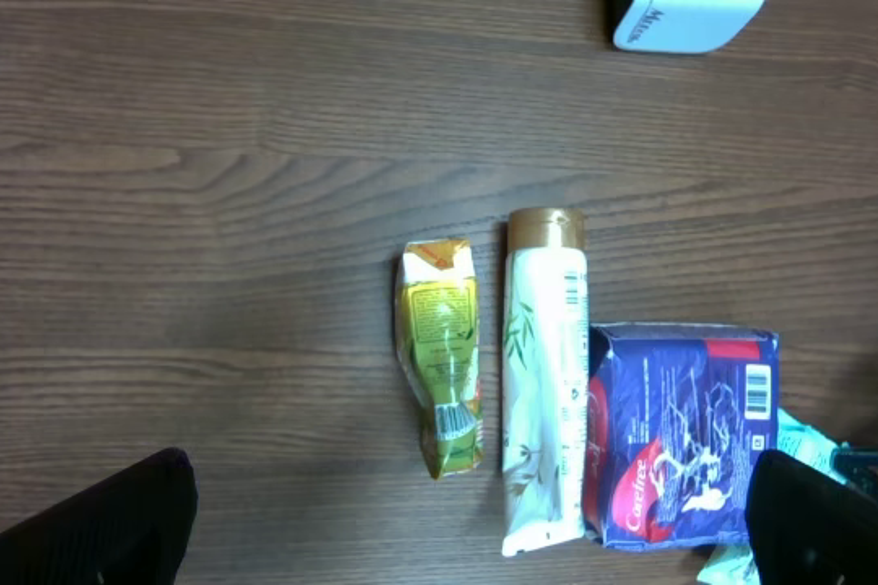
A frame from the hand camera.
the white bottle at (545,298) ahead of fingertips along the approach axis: 20.5 cm
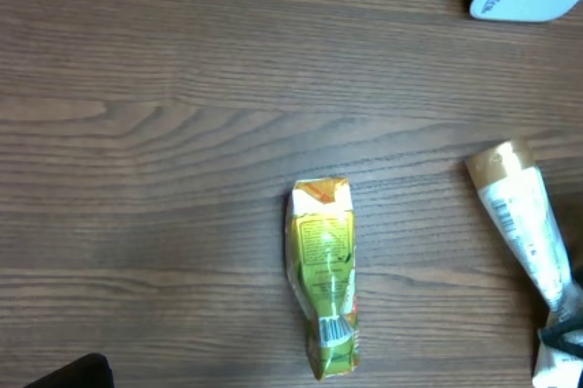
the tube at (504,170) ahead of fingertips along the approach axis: 24.0 cm
